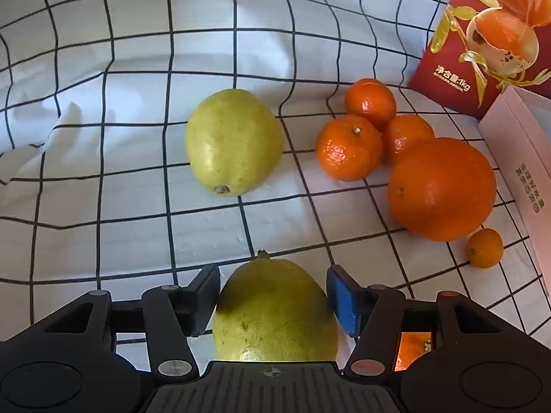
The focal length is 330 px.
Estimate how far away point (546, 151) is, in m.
0.211
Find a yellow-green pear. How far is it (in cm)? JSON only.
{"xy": [275, 313], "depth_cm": 11.3}
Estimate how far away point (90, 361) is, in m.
0.057
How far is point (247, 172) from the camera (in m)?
0.186
